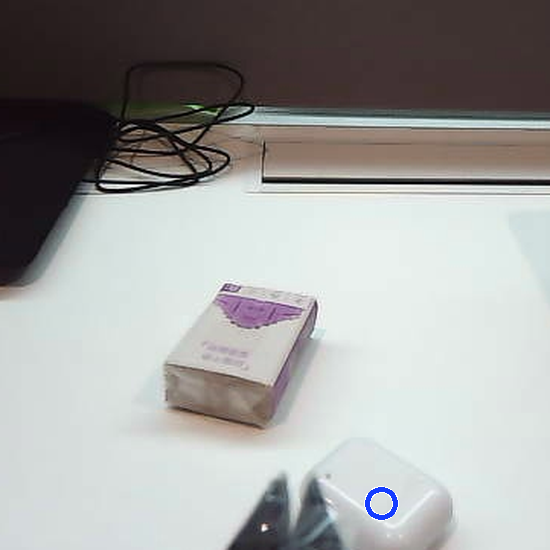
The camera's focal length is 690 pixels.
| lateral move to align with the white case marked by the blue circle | right: 1.5 cm |
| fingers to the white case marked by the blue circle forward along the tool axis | 11.8 cm |
